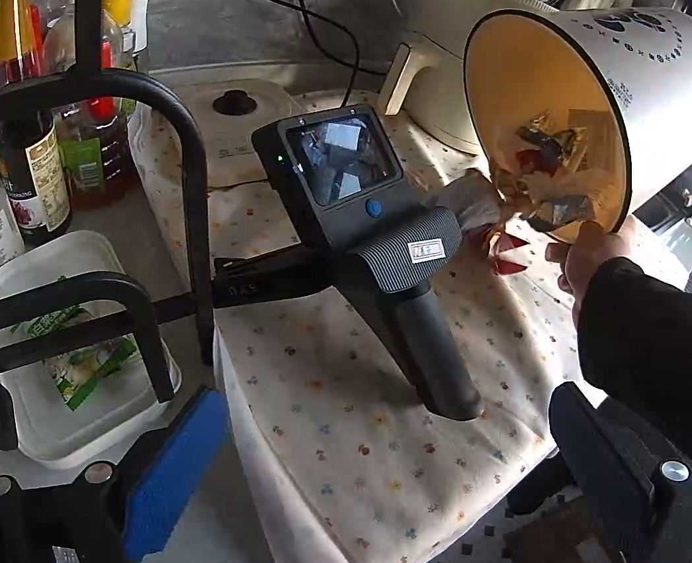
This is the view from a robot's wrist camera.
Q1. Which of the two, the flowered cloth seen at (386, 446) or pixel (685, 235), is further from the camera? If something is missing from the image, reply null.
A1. pixel (685, 235)

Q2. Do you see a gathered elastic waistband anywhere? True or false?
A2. false

